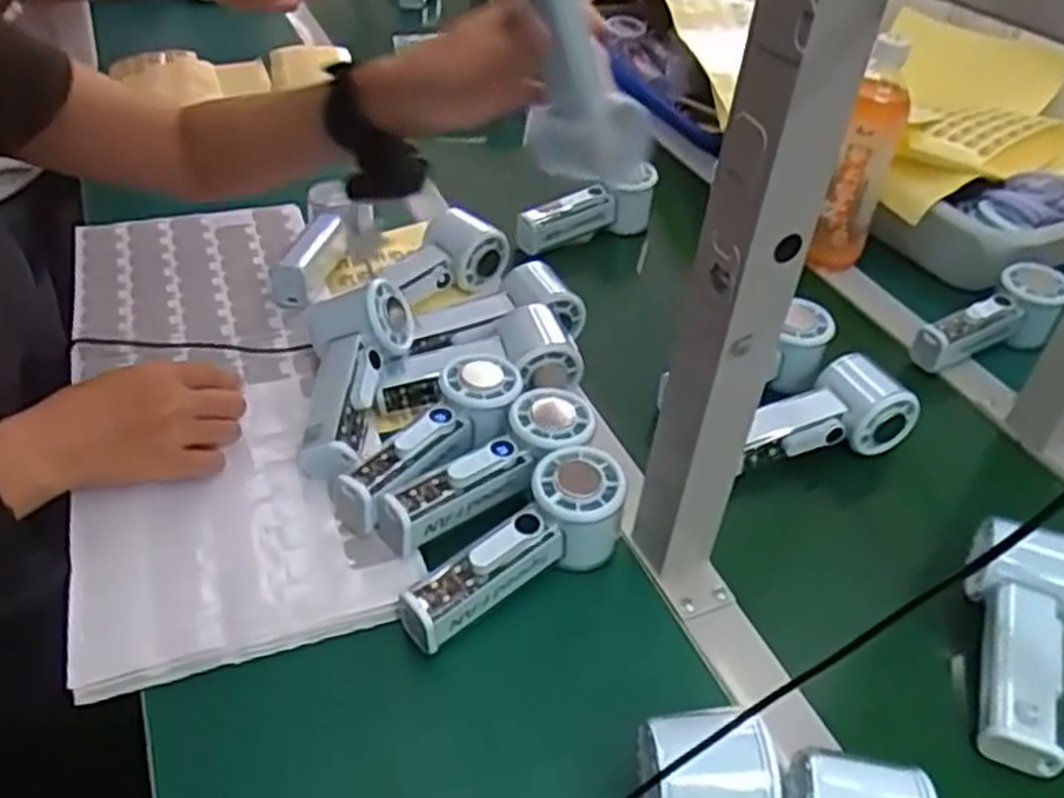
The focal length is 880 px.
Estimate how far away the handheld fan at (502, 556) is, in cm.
52.6
